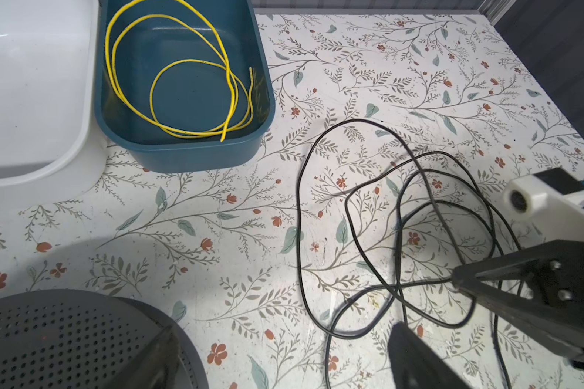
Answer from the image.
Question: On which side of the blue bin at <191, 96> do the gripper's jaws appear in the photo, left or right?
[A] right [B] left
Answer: [A] right

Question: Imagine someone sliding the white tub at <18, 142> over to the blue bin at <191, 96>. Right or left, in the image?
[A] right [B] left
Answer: [A] right

